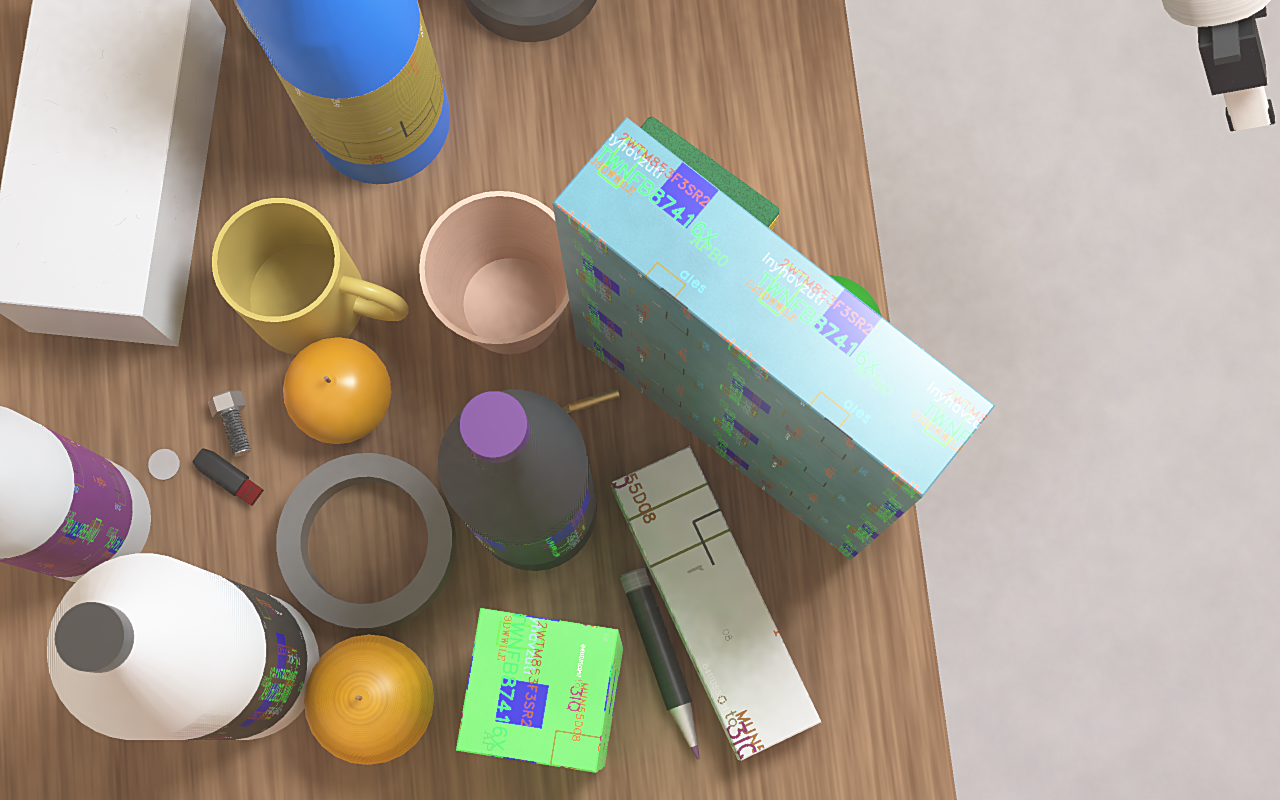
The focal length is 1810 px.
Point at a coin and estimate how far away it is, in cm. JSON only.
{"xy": [164, 464], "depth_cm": 110.7}
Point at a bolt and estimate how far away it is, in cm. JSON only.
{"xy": [231, 419], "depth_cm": 110.0}
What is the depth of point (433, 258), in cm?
105.3
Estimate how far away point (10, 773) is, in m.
1.075
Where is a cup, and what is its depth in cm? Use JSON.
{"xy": [496, 271], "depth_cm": 112.7}
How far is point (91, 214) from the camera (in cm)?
105.3
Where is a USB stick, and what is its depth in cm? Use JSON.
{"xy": [227, 476], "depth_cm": 109.8}
